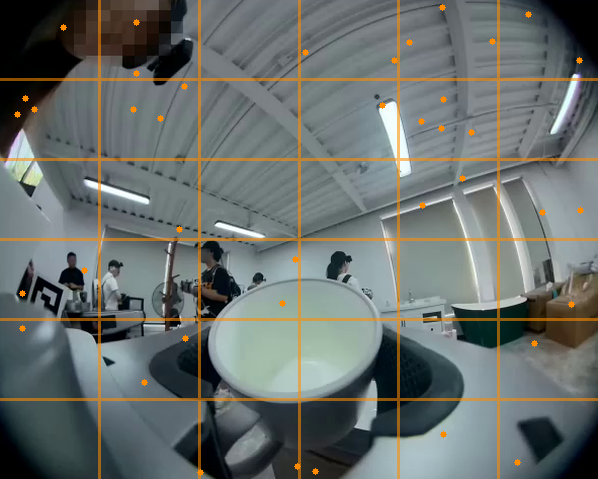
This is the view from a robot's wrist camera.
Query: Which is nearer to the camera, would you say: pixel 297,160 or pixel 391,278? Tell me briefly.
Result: Pixel 297,160.
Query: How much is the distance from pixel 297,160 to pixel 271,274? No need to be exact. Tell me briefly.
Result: About 13 feet.
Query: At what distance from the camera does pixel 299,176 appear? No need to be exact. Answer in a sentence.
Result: I'd estimate 9 feet.
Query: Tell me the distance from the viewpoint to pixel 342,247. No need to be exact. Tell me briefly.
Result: 13 feet, roughly.
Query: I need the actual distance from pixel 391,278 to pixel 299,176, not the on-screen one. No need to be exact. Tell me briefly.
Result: Looks like 9 feet.
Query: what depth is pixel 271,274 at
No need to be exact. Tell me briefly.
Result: 17 feet or so.
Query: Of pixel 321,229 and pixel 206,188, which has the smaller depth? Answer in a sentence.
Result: That would be pixel 206,188.
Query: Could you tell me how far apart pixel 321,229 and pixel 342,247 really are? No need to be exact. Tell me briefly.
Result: 3 feet
